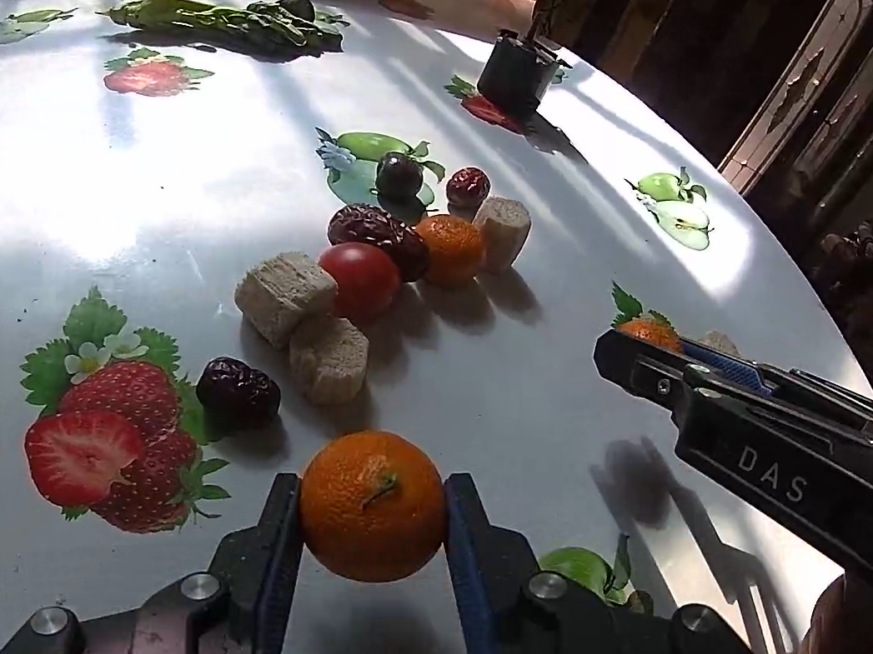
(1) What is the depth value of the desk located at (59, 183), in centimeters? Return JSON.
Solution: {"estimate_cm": 20.2}
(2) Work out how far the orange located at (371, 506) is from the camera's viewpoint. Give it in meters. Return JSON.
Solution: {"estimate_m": 0.101}
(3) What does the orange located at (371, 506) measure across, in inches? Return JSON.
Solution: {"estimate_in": 1.3}
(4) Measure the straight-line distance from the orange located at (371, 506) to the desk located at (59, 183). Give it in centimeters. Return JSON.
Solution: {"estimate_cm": 21.3}
